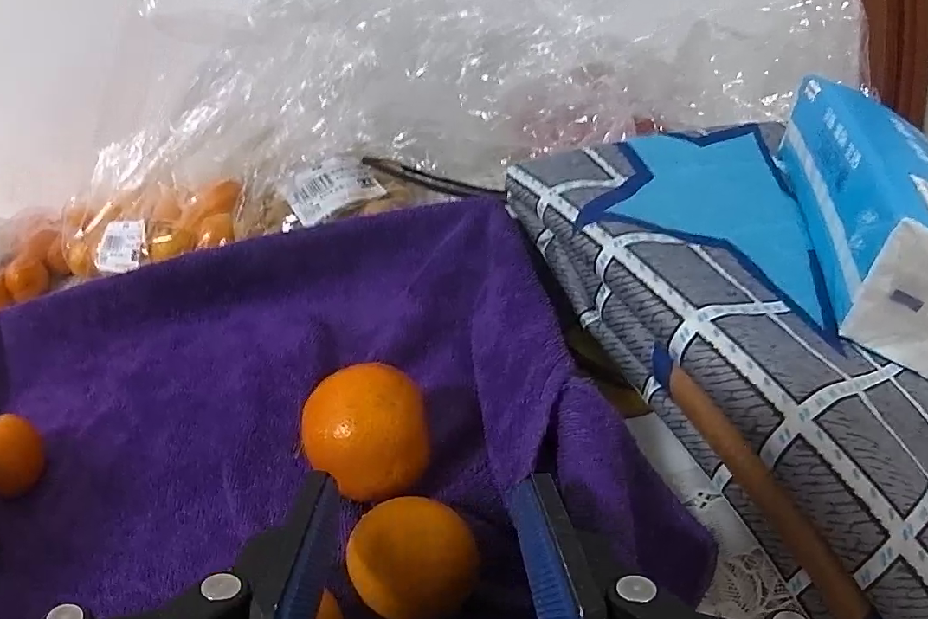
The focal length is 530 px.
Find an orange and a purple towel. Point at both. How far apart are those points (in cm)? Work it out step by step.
Orange: pixel (363, 420), depth ~ 14.9 cm
Purple towel: pixel (165, 381), depth ~ 23.5 cm
Gap across the image ~ 10.8 cm
Depth gap = 23.5 - 14.9 = 8.6 cm
Distance = sqrt(gap across the image**2 + depth gap**2) = sqrt(10.8**2 + 8.6**2) = 13.8 cm
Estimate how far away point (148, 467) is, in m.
0.195
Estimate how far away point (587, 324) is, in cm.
20.5
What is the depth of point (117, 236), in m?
0.331
